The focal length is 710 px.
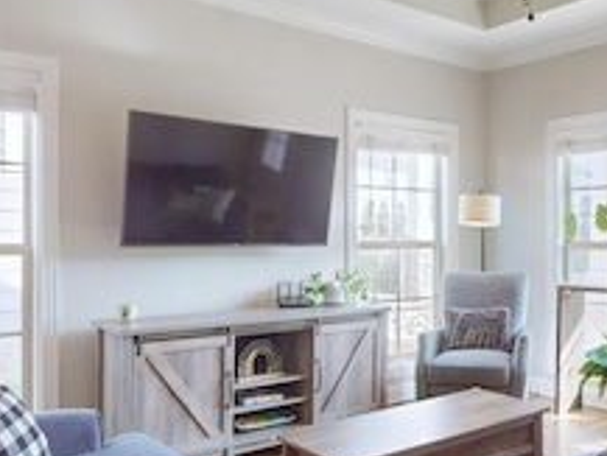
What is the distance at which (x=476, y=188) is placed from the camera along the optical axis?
213 inches

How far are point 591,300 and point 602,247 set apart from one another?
1.27 ft

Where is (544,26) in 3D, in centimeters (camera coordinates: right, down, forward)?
(161, -135, 450)

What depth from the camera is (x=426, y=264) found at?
5229 mm

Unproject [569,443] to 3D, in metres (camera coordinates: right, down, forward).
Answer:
(1.50, 1.22, 3.77)

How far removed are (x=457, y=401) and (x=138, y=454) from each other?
1307 mm

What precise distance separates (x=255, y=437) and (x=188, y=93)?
195cm

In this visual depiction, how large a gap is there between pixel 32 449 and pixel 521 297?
302 cm

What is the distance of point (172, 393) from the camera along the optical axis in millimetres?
3753

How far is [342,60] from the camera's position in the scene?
4.81 meters

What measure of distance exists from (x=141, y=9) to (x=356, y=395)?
2.47 m

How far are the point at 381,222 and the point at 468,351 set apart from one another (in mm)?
1186

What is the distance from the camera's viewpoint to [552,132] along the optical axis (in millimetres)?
4861

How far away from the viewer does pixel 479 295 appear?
4.58m

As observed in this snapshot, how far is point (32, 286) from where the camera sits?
3934 millimetres

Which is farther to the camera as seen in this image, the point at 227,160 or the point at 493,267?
the point at 493,267

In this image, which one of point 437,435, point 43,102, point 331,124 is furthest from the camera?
point 331,124

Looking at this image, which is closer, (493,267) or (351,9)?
(351,9)

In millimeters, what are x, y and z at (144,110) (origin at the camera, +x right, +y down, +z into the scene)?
(-794, -635, 4193)

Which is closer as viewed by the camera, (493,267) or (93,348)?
(93,348)

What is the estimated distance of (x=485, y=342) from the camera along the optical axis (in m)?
4.36

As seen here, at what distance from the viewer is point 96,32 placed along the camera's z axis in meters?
4.06

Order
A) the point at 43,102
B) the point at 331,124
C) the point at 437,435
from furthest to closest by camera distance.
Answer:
the point at 331,124 > the point at 43,102 > the point at 437,435
